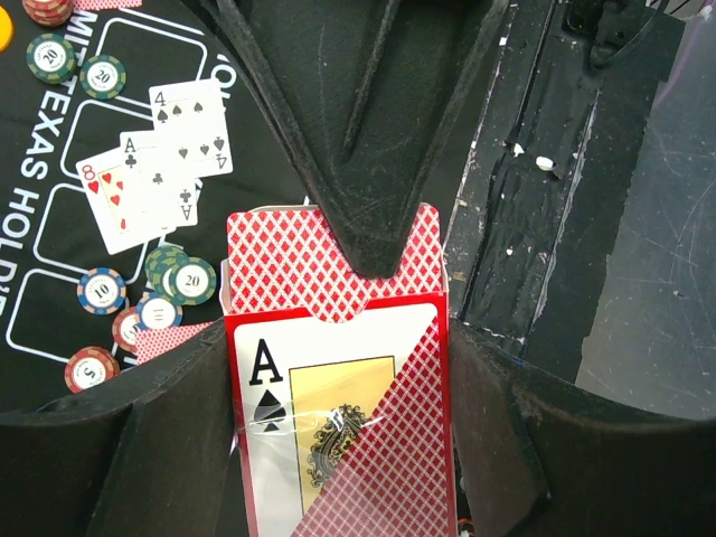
1. Tell me if the surface at x=463, y=26 is farther away than the surface at x=352, y=333.
no
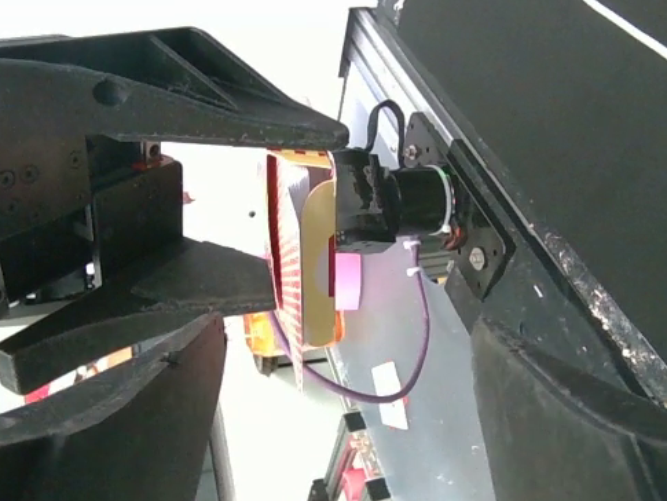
2. Tell me if the surface at x=55, y=169 is farther away than the surface at x=330, y=465.
no
